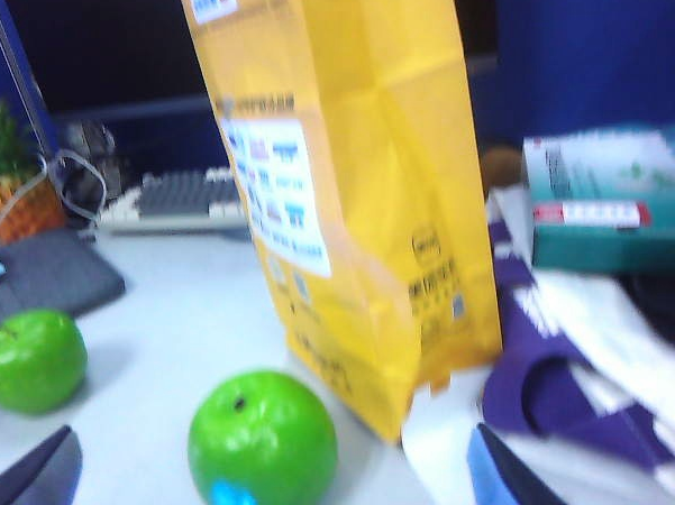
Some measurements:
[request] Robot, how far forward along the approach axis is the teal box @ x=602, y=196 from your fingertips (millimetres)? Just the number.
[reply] 262
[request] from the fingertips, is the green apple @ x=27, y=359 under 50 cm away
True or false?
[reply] true
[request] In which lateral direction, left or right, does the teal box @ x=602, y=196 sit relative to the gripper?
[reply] right
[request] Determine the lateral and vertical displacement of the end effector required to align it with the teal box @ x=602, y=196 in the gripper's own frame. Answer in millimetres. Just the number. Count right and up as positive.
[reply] 200, -84
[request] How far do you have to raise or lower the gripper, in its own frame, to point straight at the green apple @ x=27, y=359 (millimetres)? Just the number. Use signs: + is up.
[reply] -197
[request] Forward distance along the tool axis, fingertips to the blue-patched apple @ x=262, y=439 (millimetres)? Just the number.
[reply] 103
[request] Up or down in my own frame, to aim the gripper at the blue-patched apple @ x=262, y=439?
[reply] down
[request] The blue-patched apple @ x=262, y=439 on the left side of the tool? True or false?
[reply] true
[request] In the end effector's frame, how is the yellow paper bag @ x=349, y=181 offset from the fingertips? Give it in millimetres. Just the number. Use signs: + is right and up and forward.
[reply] 19, -29, 170
